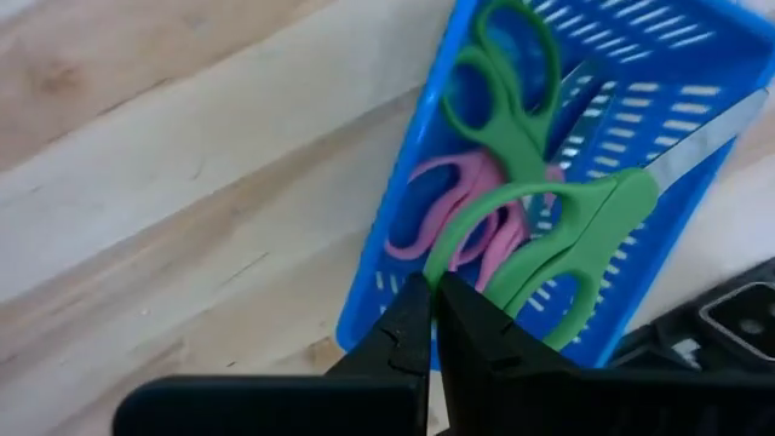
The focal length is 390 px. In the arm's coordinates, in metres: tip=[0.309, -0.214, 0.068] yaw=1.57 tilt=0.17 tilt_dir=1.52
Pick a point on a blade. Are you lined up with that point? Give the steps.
Blade: pixel (716, 121)
Spot straight below the gripper: (382, 201)
Gap right in the image ≈ 0.099 m
Gap up in the image ≈ 0.042 m
Image right, in the arm's axes = (cos(yaw), sin(yaw)) = (cos(1.57), sin(1.57)) = (0.001, 1.000)
Image up, in the arm's axes = (-sin(yaw), cos(yaw)) = (-1.000, 0.001)
Move = gap right × image right + gap up × image up = 0.099 × (0.001, 1.000) + 0.042 × (-1.000, 0.001) = (-0.042, 0.099) m
New position = tip + move = (0.309, -0.214) + (-0.042, 0.099) = (0.267, -0.115) m
Distance to move = √((-0.042)² + 0.099²) = 0.108 m
Lined up (within 0.02 m)? 0.108 ≥ 0.02, so no
